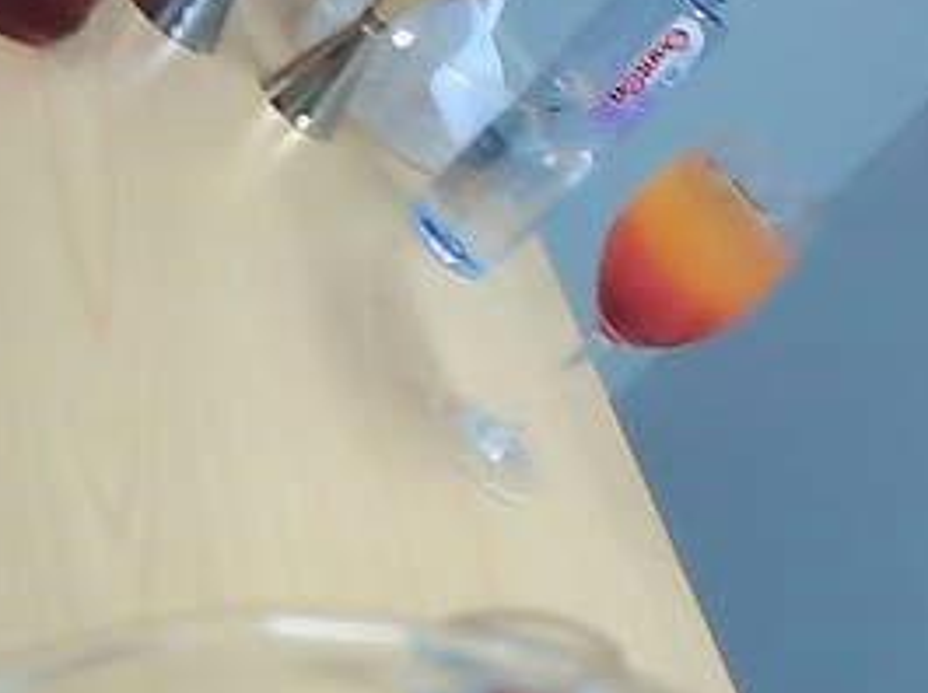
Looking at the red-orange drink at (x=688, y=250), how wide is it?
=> Around 3.6 in across.
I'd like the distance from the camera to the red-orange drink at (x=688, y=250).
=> The depth is 28.7 in.
